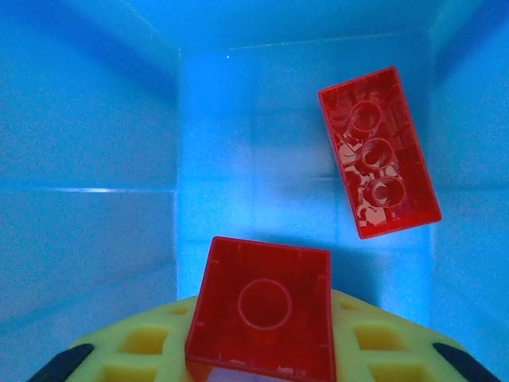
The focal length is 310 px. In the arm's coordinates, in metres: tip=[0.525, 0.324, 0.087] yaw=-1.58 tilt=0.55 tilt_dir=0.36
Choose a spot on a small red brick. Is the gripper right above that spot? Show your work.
Small red brick: at (262, 306)
Going straight down, the gripper lands at: (260, 309)
Error right in the picture ≈ 0.004 m
Error up in the picture ≈ 0.006 m
Picture right, in the arm's axes = (cos(yaw), sin(yaw)) = (cos(-1.58), sin(-1.58)) = (-0.009, -1.000)
Picture up, in the arm's axes = (-sin(yaw), cos(yaw)) = (1.000, -0.009)
Move = error right · picture right + error up · picture up = 0.004 · (-0.009, -1.000) + 0.006 · (1.000, -0.009) = (0.006, -0.004) m
Target = tip + move = (0.525, 0.324) + (0.006, -0.004) = (0.531, 0.320) m
Length of the move = √(0.006² + (-0.004)²) = 0.007 m
Lined up (within 0.02 m)? 0.007 < 0.02, so yes
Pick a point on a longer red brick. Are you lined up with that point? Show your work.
Longer red brick: at (379, 153)
Going straight down, the gripper lands at: (260, 309)
Error right in the picture ≈ 0.042 m
Error up in the picture ≈ 0.052 m
Picture right, in the arm's axes = (cos(yaw), sin(yaw)) = (cos(-1.58), sin(-1.58)) = (-0.009, -1.000)
Picture up, in the arm's axes = (-sin(yaw), cos(yaw)) = (1.000, -0.009)
Move = error right · picture right + error up · picture up = 0.042 · (-0.009, -1.000) + 0.052 · (1.000, -0.009) = (0.052, -0.042) m
Target = tip + move = (0.525, 0.324) + (0.052, -0.042) = (0.577, 0.282) m
Length of the move = √(0.052² + (-0.042)²) = 0.067 m
Lined up (within 0.02 m)? 0.067 ≥ 0.02, so no
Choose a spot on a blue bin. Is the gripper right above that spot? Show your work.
Blue bin: at (238, 159)
Going straight down, the gripper lands at: (260, 309)
Error right in the picture ≈ -0.024 m
Error up in the picture ≈ 0.056 m
Picture right, in the arm's axes = (cos(yaw), sin(yaw)) = (cos(-1.58), sin(-1.58)) = (-0.009, -1.000)
Picture up, in the arm's axes = (-sin(yaw), cos(yaw)) = (1.000, -0.009)
Move = error right · picture right + error up · picture up = -0.024 · (-0.009, -1.000) + 0.056 · (1.000, -0.009) = (0.056, 0.023) m
Target = tip + move = (0.525, 0.324) + (0.056, 0.023) = (0.581, 0.347) m
Length of the move = √(0.056² + 0.023²) = 0.061 m
Lined up (within 0.02 m)? 0.061 ≥ 0.02, so no
